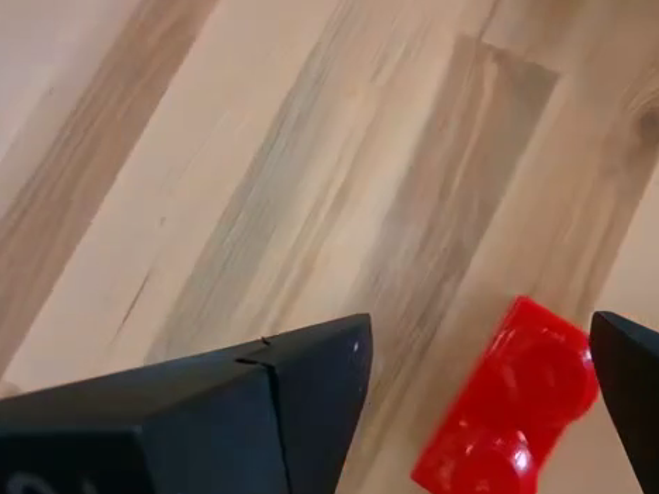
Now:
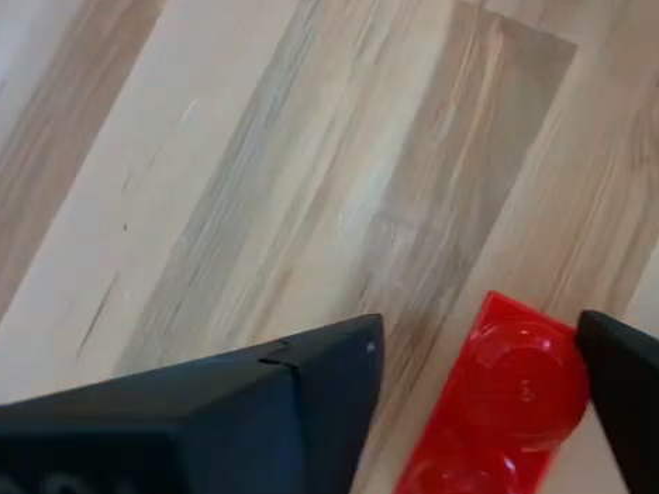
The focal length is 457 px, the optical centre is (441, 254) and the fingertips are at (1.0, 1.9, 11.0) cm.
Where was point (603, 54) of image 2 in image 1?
[580, 81]
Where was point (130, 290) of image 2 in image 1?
[167, 276]
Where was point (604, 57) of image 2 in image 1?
[581, 83]
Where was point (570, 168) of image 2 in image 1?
[554, 174]
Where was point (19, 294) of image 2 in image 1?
[61, 278]
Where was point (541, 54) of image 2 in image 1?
[529, 80]
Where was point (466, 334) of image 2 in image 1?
[467, 313]
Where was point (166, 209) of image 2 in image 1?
[202, 204]
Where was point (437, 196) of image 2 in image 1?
[442, 196]
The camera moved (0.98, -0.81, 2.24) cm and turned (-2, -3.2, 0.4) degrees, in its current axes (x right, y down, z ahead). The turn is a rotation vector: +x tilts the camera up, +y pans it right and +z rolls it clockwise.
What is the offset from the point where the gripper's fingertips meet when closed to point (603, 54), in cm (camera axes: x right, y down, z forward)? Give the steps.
Same point in image 1: (580, 81)
Lens distortion: small
With the camera's turn undone = (580, 81) rotated by (2, 3.2, -0.4) degrees = (609, 58)
Disparity in x = 609 − 603 = 6 px, too small to triangulate
Depth by eye ≈ 12.6 cm
Right of the camera = (x − centre x) × depth / focal length = (603 − 441) × 12.6 / 457 = 4.5 cm
Down from the camera = (y − centre y) × depth / focal length = (54 − 254) × 12.6 / 457 = -5.5 cm
Offset = (right, down, depth) − fingertips = (4.5, -5.5, 12.6) − (1.0, 1.9, 11.0) = (3.5, -7.4, 1.6) cm
Between the fingers? no
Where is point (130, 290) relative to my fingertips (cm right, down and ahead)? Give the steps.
Same point in image 1: (167, 276)
Lens distortion: small
With the camera's turn undone = (167, 276) rotated by (2, 3.2, -0.4) degrees = (201, 261)
Disparity in x = 201 − 130 = 71 px
Pixels from centre = 201 − 441 = -240 px
Depth = (focal length × move right − pixels from centre × move ahead) / disparity = (457 × 0.98 − (-240) × 2.24) / 71 = (447.86 − (-537.6)) / 71 = 985.46 / 71 = 13.9 cm
Right of the camera = (x − centre x) × depth / focal length = (130 − 441) × 13.9 / 457 = -9.5 cm
Down from the camera = (y − centre y) × depth / focal length = (290 − 254) × 13.9 / 457 = 1.1 cm
Offset = (right, down, depth) − fingertips = (-9.5, 1.1, 13.9) − (1.0, 1.9, 11.0) = (-10.5, -0.8, 2.9) cm
Between the fingers? no
